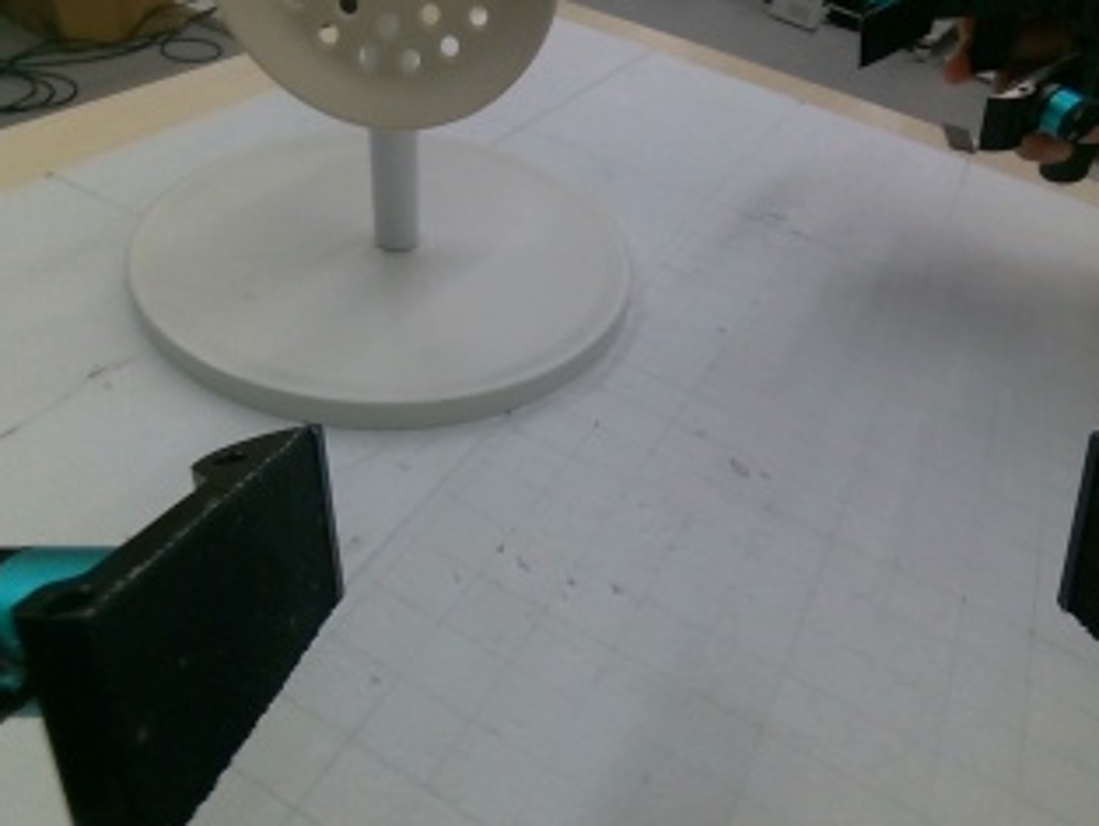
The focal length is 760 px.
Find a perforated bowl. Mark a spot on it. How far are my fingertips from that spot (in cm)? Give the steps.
Where the fingertips would meet: pixel (692, 459), depth ≈ 11.2 cm
Perforated bowl: pixel (397, 61), depth ≈ 24.4 cm
Forward = object depth - fingertip depth = 24.4 - 11.2 = 13.2 cm
Right of the fingertips ≈ -8.2 cm
Down from the fingertips ≈ -12.1 cm
Straight-line distance = √(forward² + right² + down²) = √(13.2² + (-8.2)² + (-12.1)²) = 19.7 cm
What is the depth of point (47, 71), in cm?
163.2
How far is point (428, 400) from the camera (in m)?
0.27
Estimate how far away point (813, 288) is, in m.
0.40
